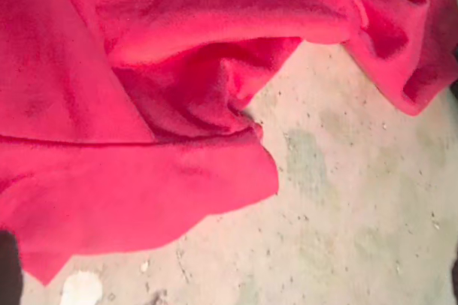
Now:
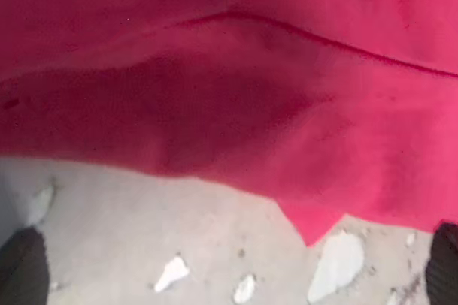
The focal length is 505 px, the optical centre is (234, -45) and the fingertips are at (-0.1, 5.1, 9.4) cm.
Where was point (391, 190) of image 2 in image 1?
[87, 230]
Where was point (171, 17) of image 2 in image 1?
out of view
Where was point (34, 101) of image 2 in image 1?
out of view
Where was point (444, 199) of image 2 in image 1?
[129, 228]
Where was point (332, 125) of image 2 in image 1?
[34, 193]
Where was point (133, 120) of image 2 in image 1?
out of view
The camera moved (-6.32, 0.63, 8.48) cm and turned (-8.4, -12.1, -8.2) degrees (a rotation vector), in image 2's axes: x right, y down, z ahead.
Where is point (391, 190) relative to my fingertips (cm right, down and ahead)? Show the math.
Same point in image 1: (87, 230)
Lens distortion: small
With the camera's turn undone = (87, 230) rotated by (8.4, 12.1, 8.2) degrees = (174, 118)
Disparity in x = 174 - 391 = -217 px
Pixels from centre = 174 - 234 = -60 px
Depth = (focal length · move right - pixels from centre · move ahead) / disparity = (505 · (-6.32) - (-60) · 8.48) / (-217) = (-3191.6 - (-508.8)) / (-217) = -2682.8 / (-217) = 12.4 cm
Right of the camera ≈ 3.9 cm
Down from the camera ≈ 5.4 cm
Offset = (right, down, depth) - fingertips = (3.9, 5.4, 12.4) - (-0.1, 5.1, 9.4) = (4.0, 0.3, 3.0) cm
Would the fingertips close on that exact spot? no
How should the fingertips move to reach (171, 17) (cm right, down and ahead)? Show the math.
Same point in image 1: out of view, so can't triangulate
Depth ≈ 10.7 cm
Right of the camera = (x - centre x) · depth / focal length = (171 - 234) · 10.7 / 505 = -1.3 cm
Down from the camera = (y - centre y) · depth / focal length = (17 - (-45)) · 10.7 / 505 = 1.3 cm
Offset = (right, down, depth) - fingertips = (-1.3, 1.3, 10.7) - (-0.1, 5.1, 9.4) = (-1.2, -3.8, 1.3) cm
Would the fingertips close on that exact spot? no
